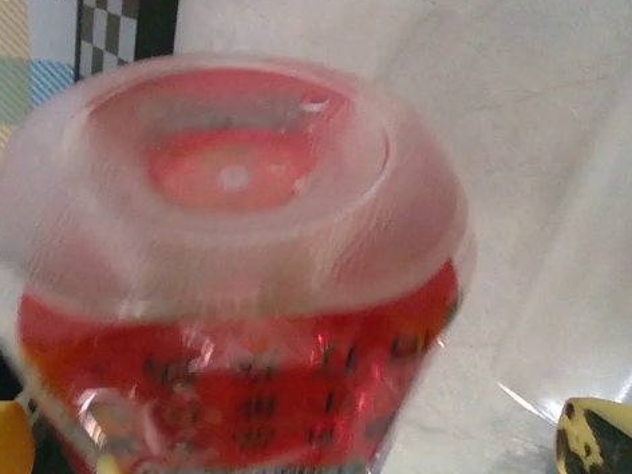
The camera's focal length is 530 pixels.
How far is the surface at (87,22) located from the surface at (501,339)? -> About 55.0 cm
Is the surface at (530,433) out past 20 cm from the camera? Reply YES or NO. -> YES
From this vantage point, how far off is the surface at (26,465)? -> About 9.0 cm
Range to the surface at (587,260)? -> About 23.8 cm
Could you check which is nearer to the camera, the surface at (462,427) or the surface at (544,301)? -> The surface at (544,301)
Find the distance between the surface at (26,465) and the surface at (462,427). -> About 25.2 cm
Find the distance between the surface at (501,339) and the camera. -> About 27.2 cm
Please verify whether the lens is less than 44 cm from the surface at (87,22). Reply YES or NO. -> NO
